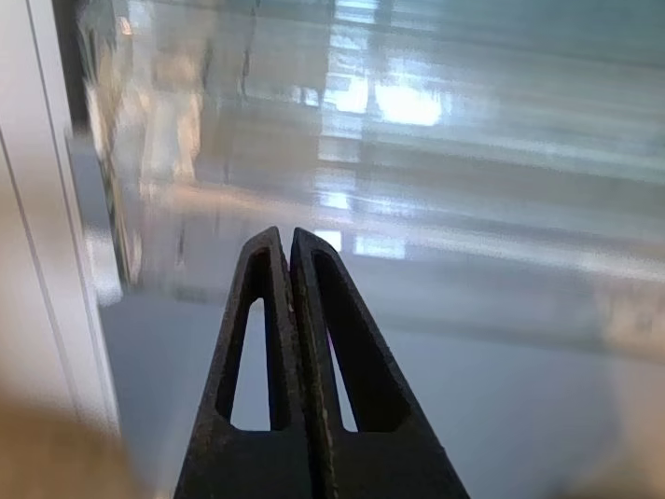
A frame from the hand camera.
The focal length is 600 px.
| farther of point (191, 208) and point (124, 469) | point (124, 469) |
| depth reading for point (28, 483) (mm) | 959 |
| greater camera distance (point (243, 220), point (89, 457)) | point (89, 457) |
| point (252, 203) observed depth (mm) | 465 |
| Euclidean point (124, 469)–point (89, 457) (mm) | 68 |
